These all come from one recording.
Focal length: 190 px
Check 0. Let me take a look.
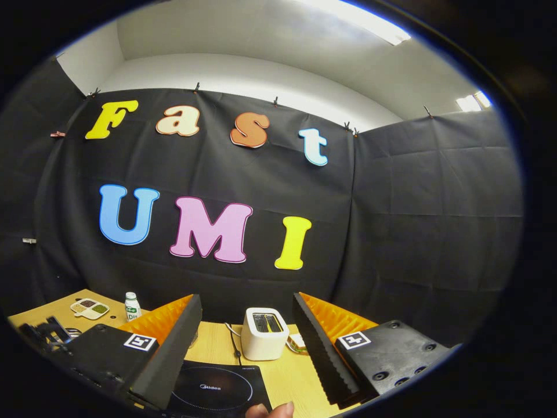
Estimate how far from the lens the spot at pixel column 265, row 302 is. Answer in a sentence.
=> The distance between the lens and the spot at pixel column 265, row 302 is 0.859 metres.
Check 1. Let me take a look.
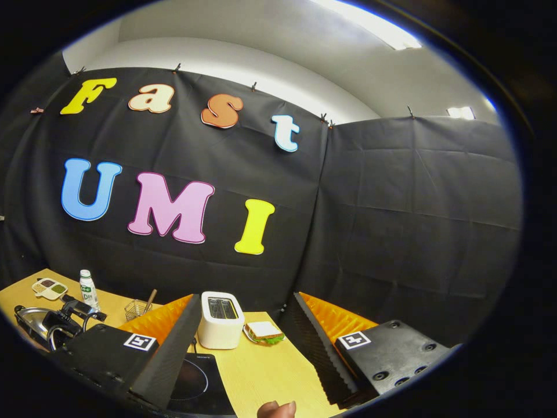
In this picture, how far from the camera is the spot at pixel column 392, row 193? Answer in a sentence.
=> From the viewpoint of this photo, the spot at pixel column 392, row 193 is 0.857 metres away.
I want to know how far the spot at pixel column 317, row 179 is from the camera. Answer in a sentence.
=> Seen from the camera, the spot at pixel column 317, row 179 lies at a depth of 1.208 metres.
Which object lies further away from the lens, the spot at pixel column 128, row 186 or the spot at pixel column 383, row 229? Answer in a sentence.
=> In this photo, of the spot at pixel column 128, row 186 and the spot at pixel column 383, row 229, the more distant one is the spot at pixel column 383, row 229.
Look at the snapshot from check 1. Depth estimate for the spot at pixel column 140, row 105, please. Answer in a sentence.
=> The estimated depth of the spot at pixel column 140, row 105 from the camera is 0.646 metres.
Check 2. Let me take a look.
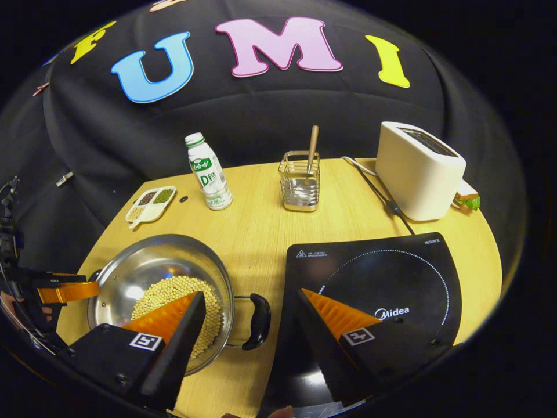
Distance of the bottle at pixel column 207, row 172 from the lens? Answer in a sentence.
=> Along the camera's viewing axis, the bottle at pixel column 207, row 172 is 0.351 metres out.
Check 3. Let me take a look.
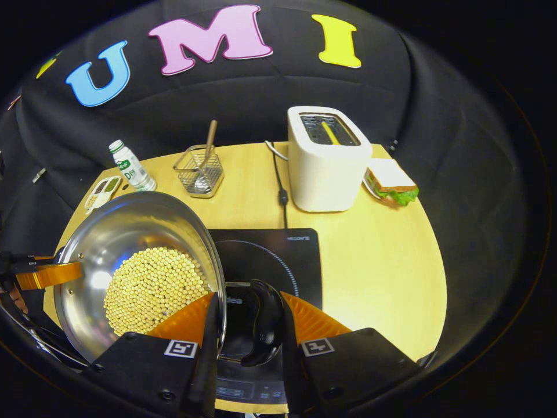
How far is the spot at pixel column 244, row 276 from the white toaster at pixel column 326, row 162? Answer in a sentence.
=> distance from the spot at pixel column 244, row 276 to the white toaster at pixel column 326, row 162 is roughly 0.217 metres
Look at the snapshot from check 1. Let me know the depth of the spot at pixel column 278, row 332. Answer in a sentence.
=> The spot at pixel column 278, row 332 lies at roughly 0.498 metres from the camera.
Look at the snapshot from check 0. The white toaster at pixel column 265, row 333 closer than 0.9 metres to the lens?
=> Yes
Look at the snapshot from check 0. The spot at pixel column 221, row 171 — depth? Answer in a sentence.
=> The camera depth at the spot at pixel column 221, row 171 is 0.892 metres.
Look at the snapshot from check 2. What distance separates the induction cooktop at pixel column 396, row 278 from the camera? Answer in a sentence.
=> The distance between the lens and the induction cooktop at pixel column 396, row 278 is 0.201 metres.
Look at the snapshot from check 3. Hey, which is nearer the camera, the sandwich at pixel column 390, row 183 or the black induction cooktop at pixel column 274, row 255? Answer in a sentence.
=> Comparing how far the sandwich at pixel column 390, row 183 and the black induction cooktop at pixel column 274, row 255 are from the camera, the nearer is the black induction cooktop.
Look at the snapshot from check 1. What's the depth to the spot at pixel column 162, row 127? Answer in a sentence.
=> The spot at pixel column 162, row 127 is at a depth of 0.718 metres.
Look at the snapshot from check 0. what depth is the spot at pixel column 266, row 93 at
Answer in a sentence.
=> The range from the camera to the spot at pixel column 266, row 93 is 1.219 metres.
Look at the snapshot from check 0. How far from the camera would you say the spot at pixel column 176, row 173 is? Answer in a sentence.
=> The z-distance from the camera to the spot at pixel column 176, row 173 is 0.808 metres.
